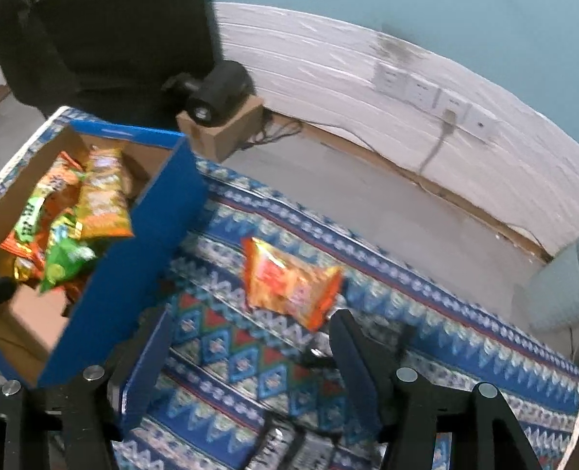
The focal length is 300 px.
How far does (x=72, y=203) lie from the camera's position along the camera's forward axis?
0.992ft

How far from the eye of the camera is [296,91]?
84.8cm

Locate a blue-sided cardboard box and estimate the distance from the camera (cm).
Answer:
[145, 256], 27.9 cm

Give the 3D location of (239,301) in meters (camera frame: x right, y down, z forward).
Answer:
(-0.052, 0.070, 0.307)

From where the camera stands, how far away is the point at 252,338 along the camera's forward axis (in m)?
0.295

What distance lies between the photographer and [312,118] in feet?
2.979

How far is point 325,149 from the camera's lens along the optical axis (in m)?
0.928

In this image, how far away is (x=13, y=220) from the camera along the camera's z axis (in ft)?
0.901

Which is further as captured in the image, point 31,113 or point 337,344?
point 31,113

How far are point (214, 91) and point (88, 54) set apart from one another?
380 millimetres

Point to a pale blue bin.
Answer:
[573,285]

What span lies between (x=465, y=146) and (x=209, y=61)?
0.797 m

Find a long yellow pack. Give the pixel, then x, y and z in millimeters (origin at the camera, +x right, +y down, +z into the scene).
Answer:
[101, 202], at (-149, -27, 205)

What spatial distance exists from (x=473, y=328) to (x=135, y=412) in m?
0.352

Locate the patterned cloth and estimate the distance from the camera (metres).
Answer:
[431,343], 0.297 metres

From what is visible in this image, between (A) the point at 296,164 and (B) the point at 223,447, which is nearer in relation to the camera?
(B) the point at 223,447

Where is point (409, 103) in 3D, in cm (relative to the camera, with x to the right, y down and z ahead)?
(32.1, -33.9, 68.6)

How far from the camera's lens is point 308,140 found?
0.947 metres

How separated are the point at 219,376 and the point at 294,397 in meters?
0.080

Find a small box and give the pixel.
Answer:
[223, 134]

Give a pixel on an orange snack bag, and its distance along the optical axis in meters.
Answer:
[290, 282], 0.264 meters

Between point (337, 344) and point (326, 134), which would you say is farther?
point (326, 134)

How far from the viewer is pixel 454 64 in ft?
1.749
